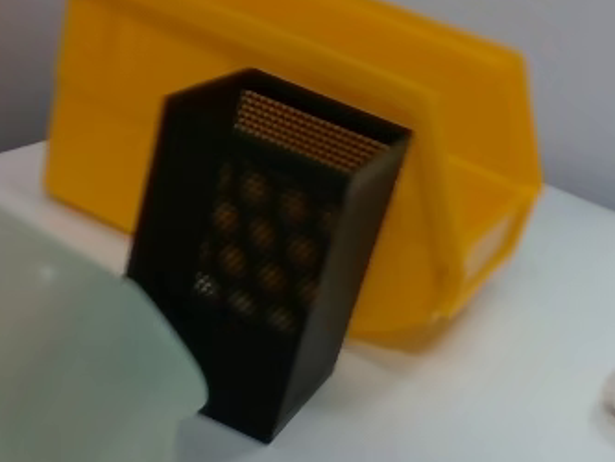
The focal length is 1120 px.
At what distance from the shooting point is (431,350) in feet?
1.668

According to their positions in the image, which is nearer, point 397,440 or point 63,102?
point 397,440

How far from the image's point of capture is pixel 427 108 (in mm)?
435

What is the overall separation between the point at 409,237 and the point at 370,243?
0.123 feet

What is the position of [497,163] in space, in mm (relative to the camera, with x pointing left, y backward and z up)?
(-95, -567, 34)

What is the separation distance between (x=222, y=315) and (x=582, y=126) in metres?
0.493

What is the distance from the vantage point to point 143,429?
30.8 cm

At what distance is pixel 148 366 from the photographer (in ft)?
1.104

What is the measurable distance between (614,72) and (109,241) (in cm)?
42.9

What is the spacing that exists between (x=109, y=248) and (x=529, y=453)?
0.682 ft

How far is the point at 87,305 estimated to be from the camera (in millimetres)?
363

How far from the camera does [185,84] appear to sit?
1.596 ft

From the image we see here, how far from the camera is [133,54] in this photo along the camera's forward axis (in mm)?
492

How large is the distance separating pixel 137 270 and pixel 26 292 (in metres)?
0.042

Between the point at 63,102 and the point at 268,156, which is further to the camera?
the point at 63,102

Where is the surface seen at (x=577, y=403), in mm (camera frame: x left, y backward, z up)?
(-121, -499, -77)

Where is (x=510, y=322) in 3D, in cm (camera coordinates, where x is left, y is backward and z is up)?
(-10.2, -56.0, -4.6)

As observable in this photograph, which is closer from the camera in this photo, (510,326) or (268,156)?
(268,156)

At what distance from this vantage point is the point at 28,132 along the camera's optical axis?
2.343 ft

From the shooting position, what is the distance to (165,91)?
0.492m

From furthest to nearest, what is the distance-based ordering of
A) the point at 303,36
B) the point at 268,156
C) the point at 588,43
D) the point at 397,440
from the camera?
1. the point at 588,43
2. the point at 303,36
3. the point at 397,440
4. the point at 268,156

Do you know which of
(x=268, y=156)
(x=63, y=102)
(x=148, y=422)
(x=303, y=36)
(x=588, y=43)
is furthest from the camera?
(x=588, y=43)

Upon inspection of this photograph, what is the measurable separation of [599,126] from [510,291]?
0.259 metres
